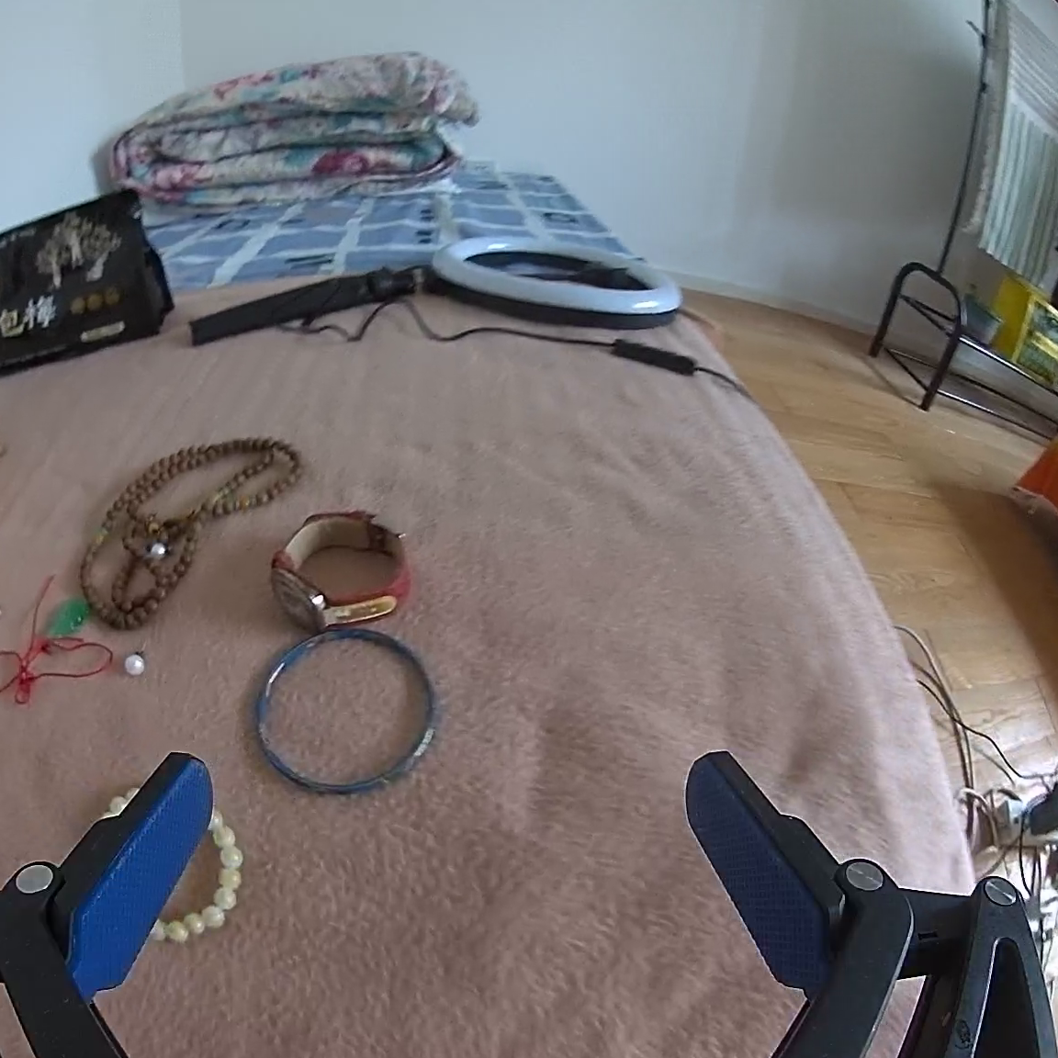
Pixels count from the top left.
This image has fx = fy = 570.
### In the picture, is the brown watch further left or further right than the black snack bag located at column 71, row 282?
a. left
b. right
b.

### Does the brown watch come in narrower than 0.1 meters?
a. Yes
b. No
a.

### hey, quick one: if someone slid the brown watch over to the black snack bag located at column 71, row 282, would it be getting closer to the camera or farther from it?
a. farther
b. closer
a.

